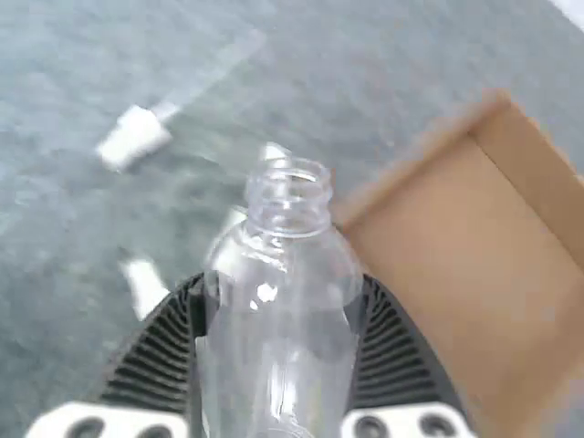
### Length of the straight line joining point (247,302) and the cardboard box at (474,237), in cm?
28.7 cm.

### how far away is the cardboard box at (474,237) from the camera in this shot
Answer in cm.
35.2 cm.

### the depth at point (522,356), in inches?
13.0 in.

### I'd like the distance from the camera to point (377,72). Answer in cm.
38.8 cm.

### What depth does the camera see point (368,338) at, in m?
0.104 m.

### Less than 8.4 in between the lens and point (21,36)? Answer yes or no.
No.

